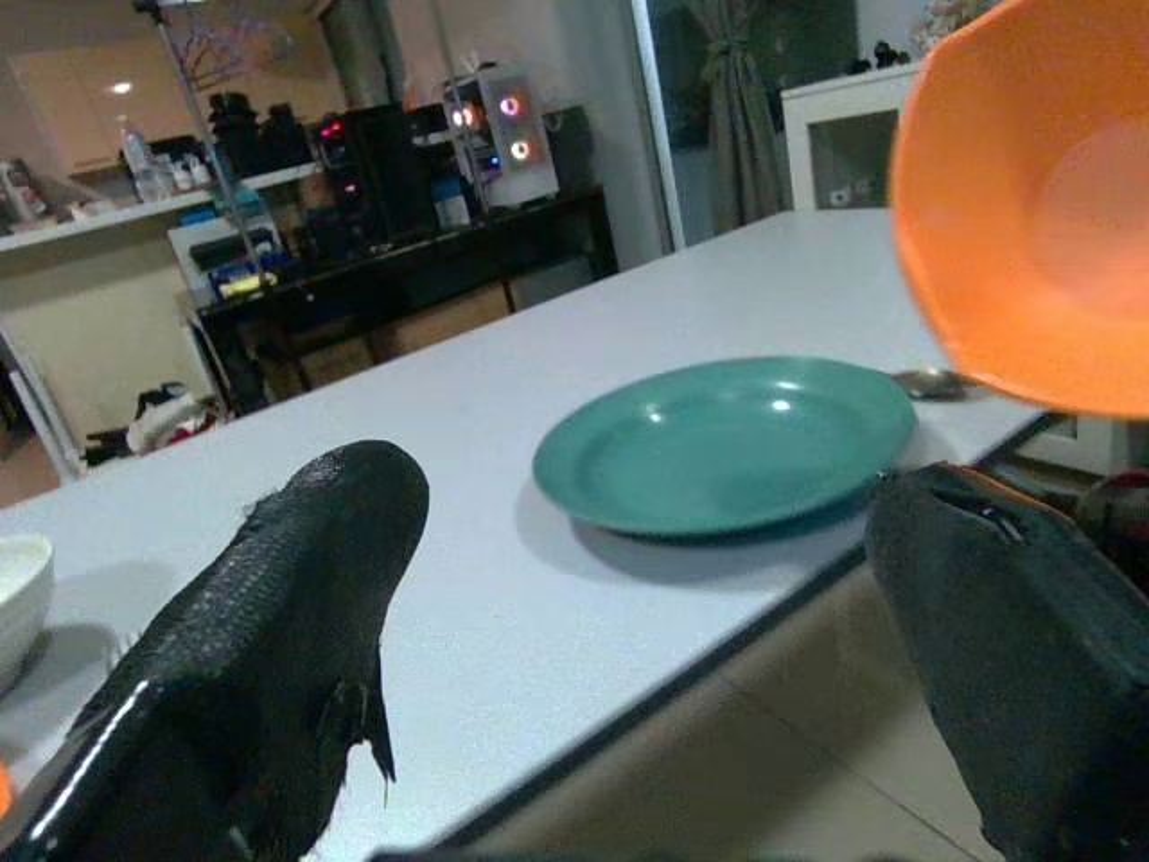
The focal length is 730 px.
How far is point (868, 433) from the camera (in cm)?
40.4
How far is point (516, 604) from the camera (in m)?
0.373
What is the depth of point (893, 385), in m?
0.425
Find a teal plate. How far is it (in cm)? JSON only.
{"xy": [729, 440], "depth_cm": 45.5}
